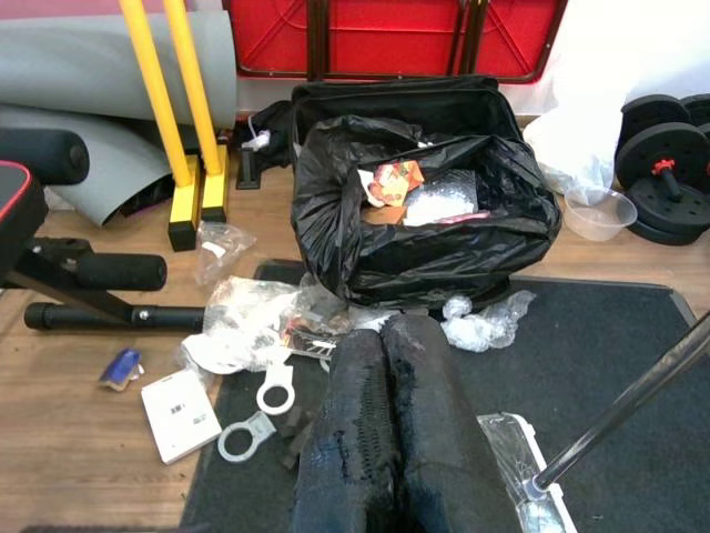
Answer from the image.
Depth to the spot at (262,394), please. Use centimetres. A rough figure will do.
77 cm.
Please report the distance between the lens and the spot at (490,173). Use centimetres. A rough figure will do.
96 cm.
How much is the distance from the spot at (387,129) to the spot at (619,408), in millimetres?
708 mm.
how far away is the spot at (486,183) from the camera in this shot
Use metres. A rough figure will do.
0.98 m.
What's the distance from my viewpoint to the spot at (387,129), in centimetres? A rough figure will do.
98 cm.
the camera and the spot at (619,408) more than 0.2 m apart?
Yes.
